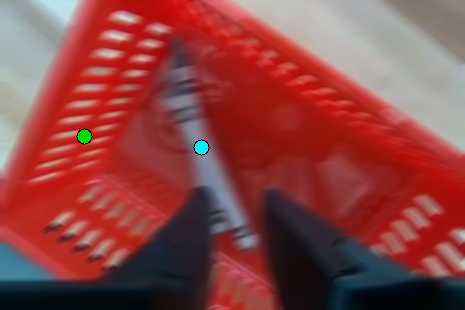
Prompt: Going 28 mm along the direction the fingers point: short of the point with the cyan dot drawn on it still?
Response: yes

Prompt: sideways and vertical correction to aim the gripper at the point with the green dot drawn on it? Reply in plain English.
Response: The offset is 61 mm to the left and 5 mm up.

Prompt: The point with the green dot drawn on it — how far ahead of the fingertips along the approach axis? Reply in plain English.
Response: 45 mm or so.

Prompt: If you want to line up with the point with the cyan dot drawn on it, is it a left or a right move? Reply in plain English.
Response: Left, judging by the image.

